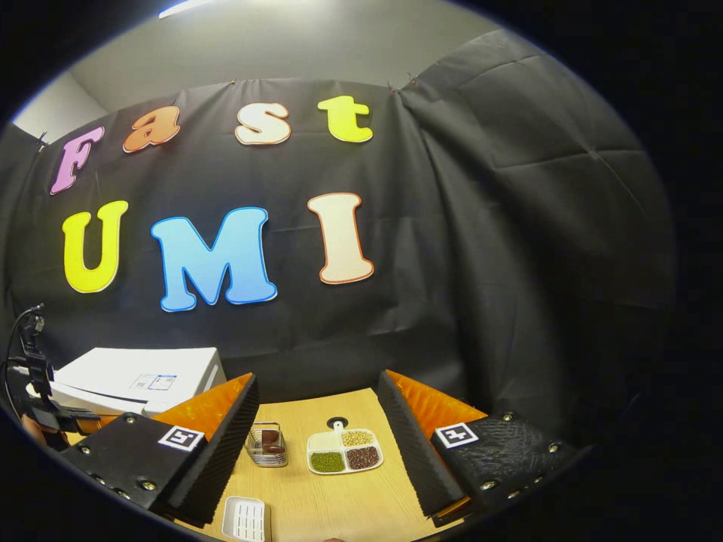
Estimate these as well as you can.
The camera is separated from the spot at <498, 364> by 60.3 cm.
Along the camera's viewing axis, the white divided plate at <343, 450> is 37.2 cm out.
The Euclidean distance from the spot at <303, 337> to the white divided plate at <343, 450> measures 38.1 cm.
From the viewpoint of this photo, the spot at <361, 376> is 68.7 cm away.
